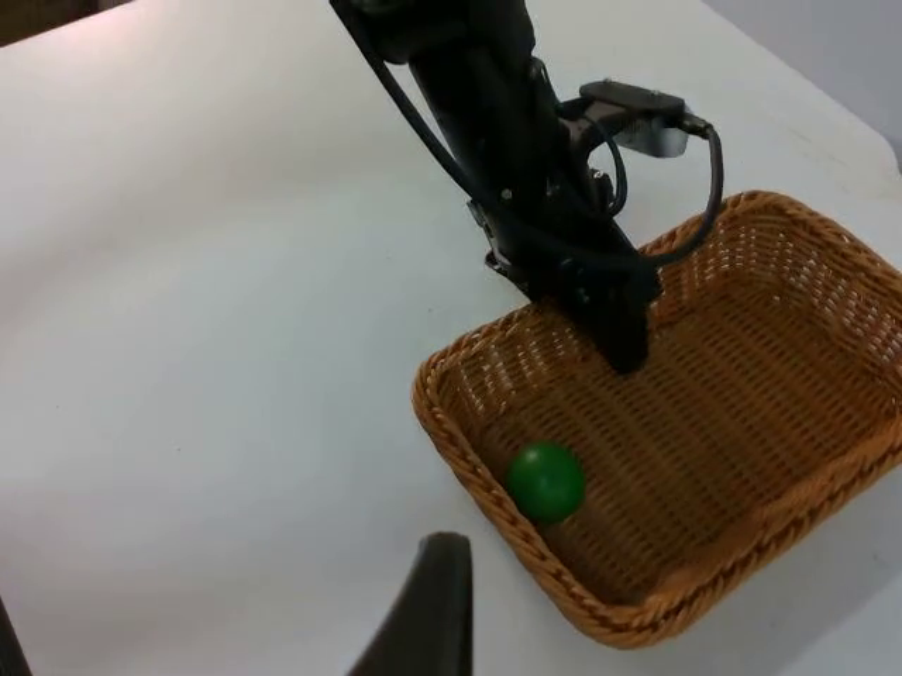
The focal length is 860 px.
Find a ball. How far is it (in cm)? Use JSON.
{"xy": [543, 483], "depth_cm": 46.3}
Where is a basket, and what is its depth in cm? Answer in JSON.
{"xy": [789, 423], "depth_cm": 53.0}
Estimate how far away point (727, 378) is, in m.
0.55
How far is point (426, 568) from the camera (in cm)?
10.3
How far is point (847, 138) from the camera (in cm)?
68.9
